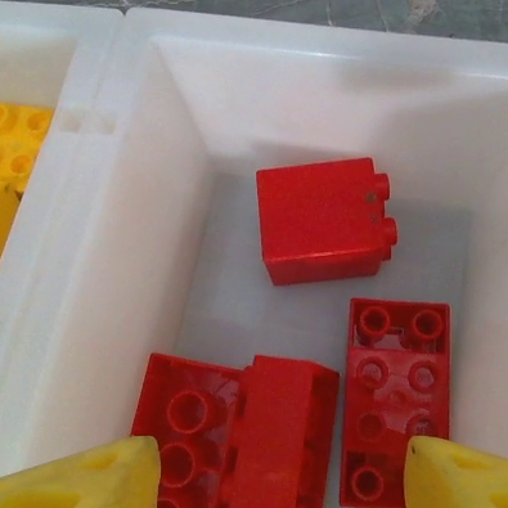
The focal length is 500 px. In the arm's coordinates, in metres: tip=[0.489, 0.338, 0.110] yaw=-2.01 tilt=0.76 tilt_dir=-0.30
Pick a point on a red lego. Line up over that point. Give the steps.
Red lego: at (243, 436)
Going straight down, the gripper lands at: (306, 450)
Offset right in the image ≈ -0.018 m
Offset up in the image ≈ 0.004 m
Image right, in the arm's axes = (cos(yaw), sin(yaw)) = (cos(-2.01), sin(-2.01)) = (-0.425, -0.905)
Image up, in the arm's axes = (-sin(yaw), cos(yaw)) = (0.905, -0.425)
Move = offset right · image right + offset up · image up = -0.018 · (-0.425, -0.905) + 0.004 · (0.905, -0.425) = (0.011, 0.015) m
New position = tip + move = (0.489, 0.338) + (0.011, 0.015) = (0.500, 0.353) m
Length of the move = √(0.011² + 0.015²) = 0.019 m
Lined up before the move (within 0.02 m)? 0.019 < 0.02, so yes
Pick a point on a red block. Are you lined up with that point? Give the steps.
Red block: at (326, 230)
Going straight down, the gripper lands at: (306, 450)
Offset right in the image ≈ 0.007 m
Offset up in the image ≈ 0.064 m
Image right, in the arm's axes = (cos(yaw), sin(yaw)) = (cos(-2.01), sin(-2.01)) = (-0.425, -0.905)
Image up, in the arm's axes = (-sin(yaw), cos(yaw)) = (0.905, -0.425)
Move = offset right · image right + offset up · image up = 0.007 · (-0.425, -0.905) + 0.064 · (0.905, -0.425) = (0.055, -0.034) m
New position = tip + move = (0.489, 0.338) + (0.055, -0.034) = (0.544, 0.304) m
Length of the move = √(0.055² + (-0.034)²) = 0.065 m
Lined up (within 0.02 m)? 0.065 ≥ 0.02, so no
